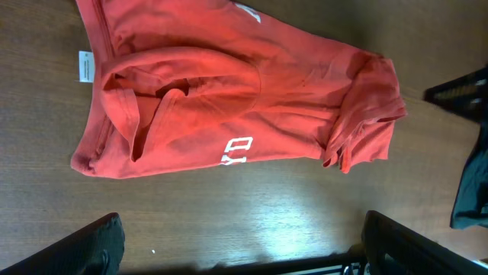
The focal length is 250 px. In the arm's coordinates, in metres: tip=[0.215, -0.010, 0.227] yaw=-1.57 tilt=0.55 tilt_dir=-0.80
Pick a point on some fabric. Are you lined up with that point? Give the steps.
Fabric: at (226, 90)
Going straight down, the gripper lands at: (168, 150)
Offset right in the image ≈ 0.073 m
Offset up in the image ≈ 0.076 m
Image right, in the arm's axes = (cos(yaw), sin(yaw)) = (cos(-1.57), sin(-1.57)) = (0.001, -1.000)
Image up, in the arm's axes = (-sin(yaw), cos(yaw)) = (1.000, 0.001)
Move = offset right × image right + offset up × image up = 0.073 × (0.001, -1.000) + 0.076 × (1.000, 0.001) = (0.076, -0.073) m
Target = tip + move = (0.215, -0.010) + (0.076, -0.073) = (0.291, -0.083) m
Length of the move = √(0.076² + (-0.073)²) = 0.105 m
Lined up (within 0.02 m)? 0.105 ≥ 0.02, so no
